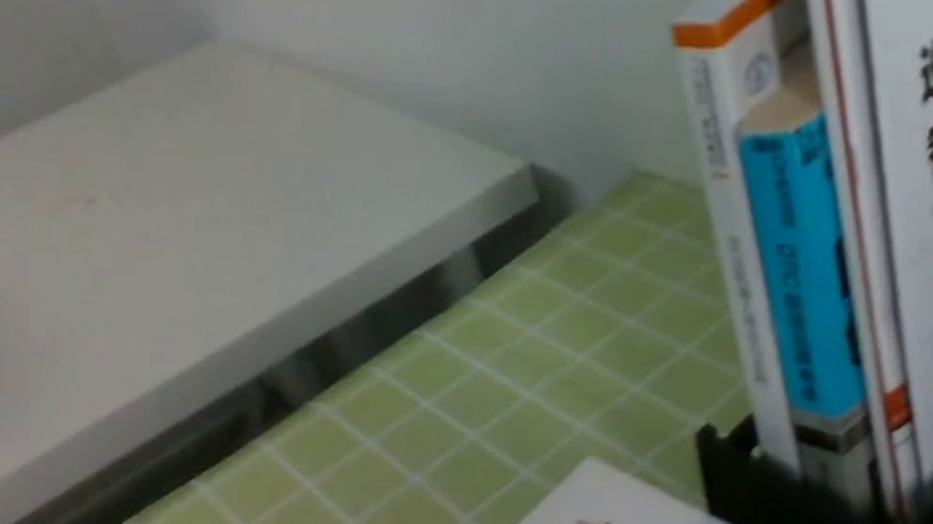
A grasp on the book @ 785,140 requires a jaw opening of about 2.7 centimetres.
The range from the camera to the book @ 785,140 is 33.4 centimetres.
